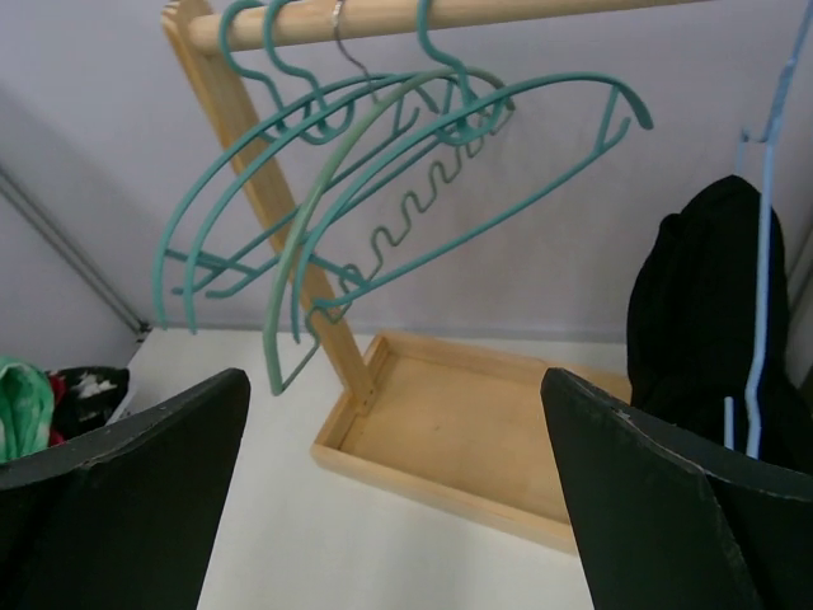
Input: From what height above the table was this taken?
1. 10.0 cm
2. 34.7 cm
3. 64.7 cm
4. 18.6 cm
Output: 3. 64.7 cm
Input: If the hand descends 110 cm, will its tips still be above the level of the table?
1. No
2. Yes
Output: 1. No
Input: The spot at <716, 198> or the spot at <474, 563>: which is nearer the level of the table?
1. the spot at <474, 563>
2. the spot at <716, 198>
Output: 1. the spot at <474, 563>
